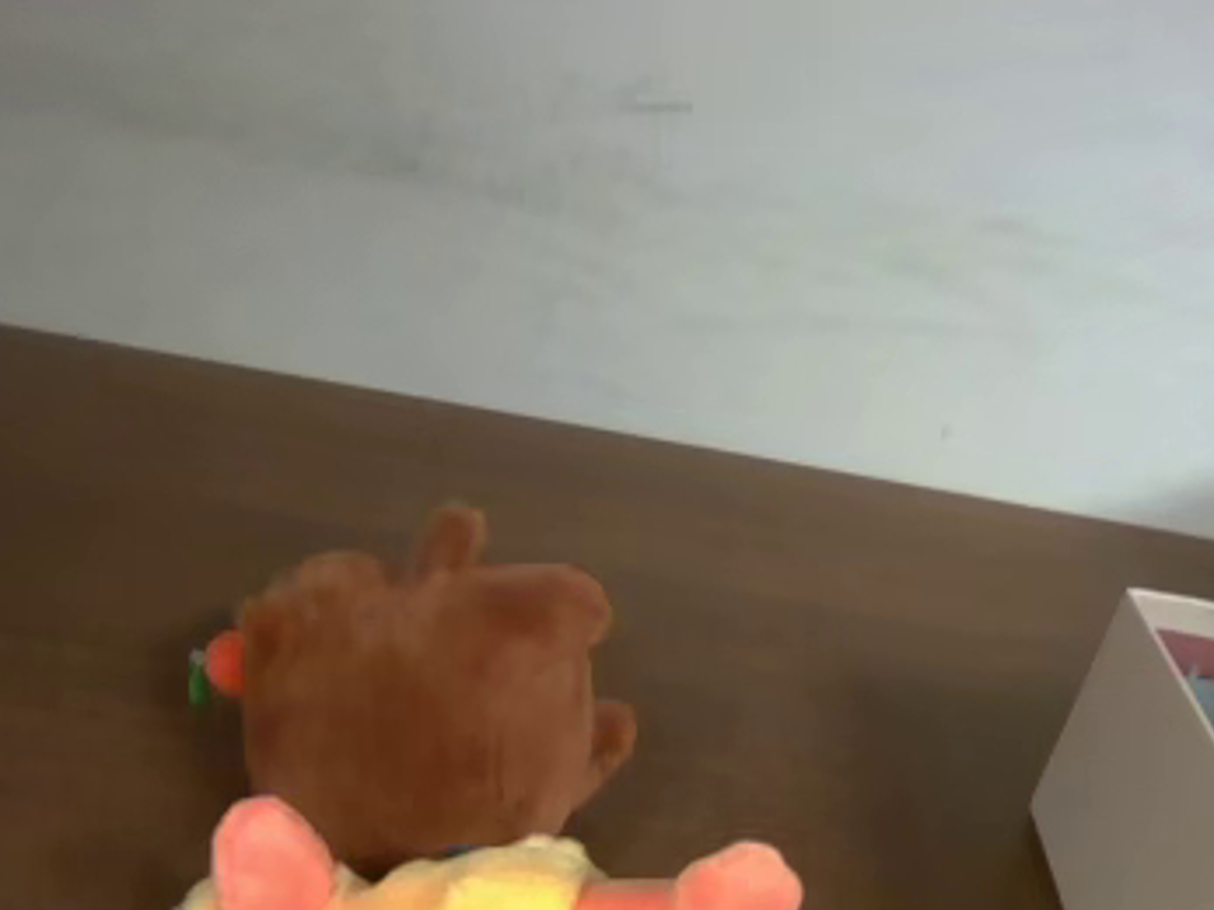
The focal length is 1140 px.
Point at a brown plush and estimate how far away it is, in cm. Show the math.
Pixel: (432, 733)
Edges: (250, 765), (606, 627)
Apparent span = √((606 − 250)² + (765 − 627)²) = 382 px
True span ≈ 10.2 cm
Depth = focal length × true span ÷ apparent span = 1140 × 10.2 ÷ 382 = 30.4 cm
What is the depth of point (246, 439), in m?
0.55
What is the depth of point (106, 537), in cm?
45.5
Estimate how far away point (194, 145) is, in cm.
56.8
